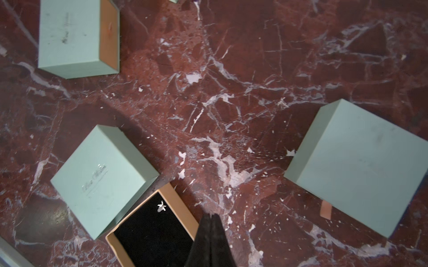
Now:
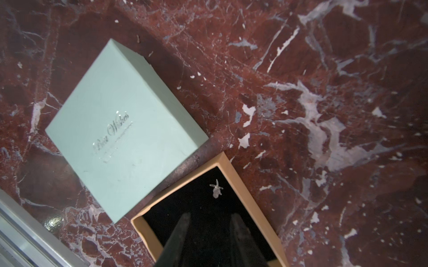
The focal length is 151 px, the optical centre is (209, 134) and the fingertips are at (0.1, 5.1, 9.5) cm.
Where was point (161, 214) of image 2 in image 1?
[127, 230]
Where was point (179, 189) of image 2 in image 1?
[137, 210]
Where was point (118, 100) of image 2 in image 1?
[100, 157]
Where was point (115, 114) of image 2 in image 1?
[97, 166]
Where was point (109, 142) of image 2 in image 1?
[93, 184]
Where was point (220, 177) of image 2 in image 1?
[162, 199]
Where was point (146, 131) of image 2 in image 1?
[116, 175]
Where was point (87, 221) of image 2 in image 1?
[72, 251]
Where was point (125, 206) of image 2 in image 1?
[101, 226]
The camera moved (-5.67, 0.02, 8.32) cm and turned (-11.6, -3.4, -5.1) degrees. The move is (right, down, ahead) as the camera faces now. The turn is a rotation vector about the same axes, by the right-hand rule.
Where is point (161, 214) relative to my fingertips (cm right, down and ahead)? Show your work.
Match in image 1: (127, 230)
Lens distortion: small
Corrected for the turn = (127, 230) rotated by (11.6, 3.4, 5.1) degrees = (139, 183)
Parallax in y = 183 - 214 = -31 px
Pixels from centre = 183 - 134 = 49 px
Depth = (focal length × move down - pixels from centre × move ahead) / parallax = (151 × 0.02 - 49 × 8.32) / (-31) = (3.02 - 407.68) / (-31) = -404.66 / (-31) = 13.1 cm
Right of the camera ≈ -4.1 cm
Down from the camera ≈ 6.5 cm
Offset = (right, down, depth) - fingertips = (-4.1, 6.5, 13.1) - (0.1, 5.1, 9.5) = (-4.2, 1.4, 3.6) cm
Would closing now pinch that exact spot? no
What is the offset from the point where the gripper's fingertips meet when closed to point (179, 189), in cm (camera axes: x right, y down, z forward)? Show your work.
Match in image 1: (137, 210)
Lens distortion: small
Corrected for the turn = (137, 210) rotated by (11.6, 3.4, 5.1) degrees = (148, 168)
Parallax in x = 148 - 179 = -31 px
Pixels from centre = 148 - 209 = -61 px
Depth = (focal length × move right - pixels from centre × move ahead) / parallax = (151 × (-5.67) - (-61) × 8.32) / (-31) = (-856.17 - (-507.52)) / (-31) = -348.65 / (-31) = 11.2 cm
Right of the camera ≈ -2.2 cm
Down from the camera ≈ 3.8 cm
Offset = (right, down, depth) - fingertips = (-2.2, 3.8, 11.2) - (0.1, 5.1, 9.5) = (-2.3, -1.3, 1.7) cm
Would closing now pinch that exact spot? no
